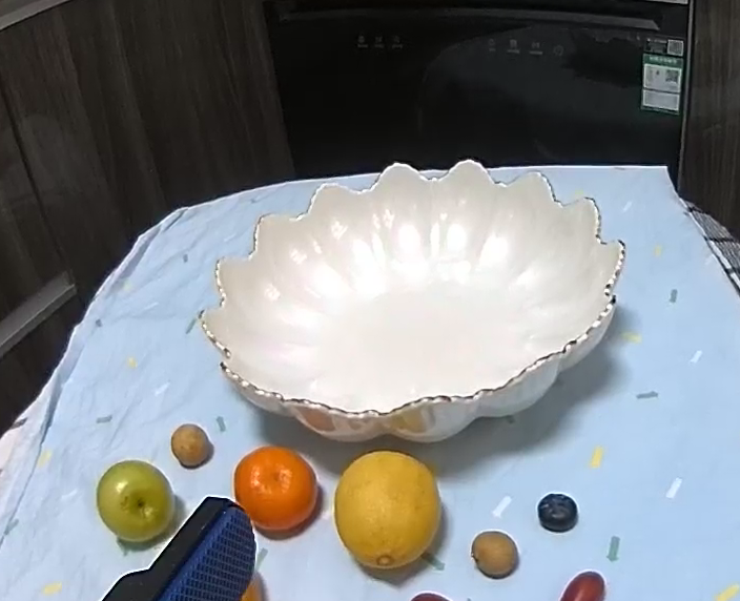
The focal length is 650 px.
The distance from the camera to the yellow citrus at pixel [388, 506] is 30 cm.
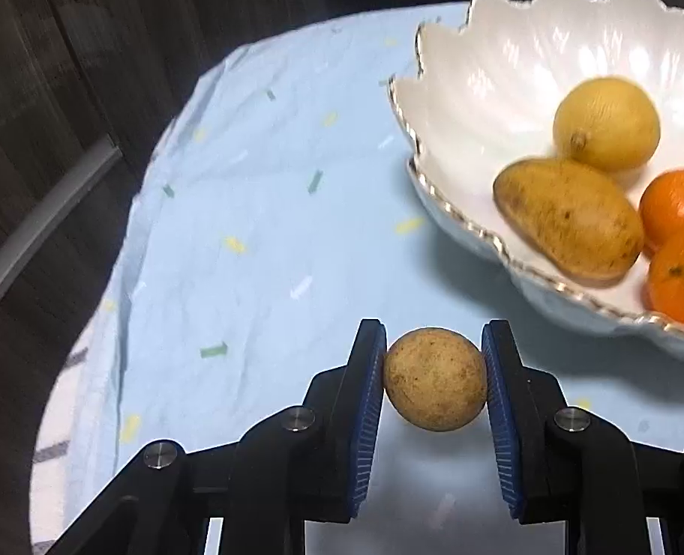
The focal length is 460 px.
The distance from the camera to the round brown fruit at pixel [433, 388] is 10 cm.
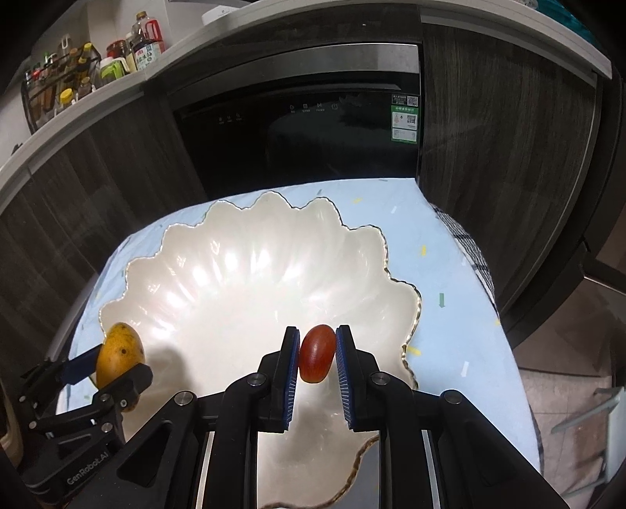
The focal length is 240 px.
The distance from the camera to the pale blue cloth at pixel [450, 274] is 21 cm.
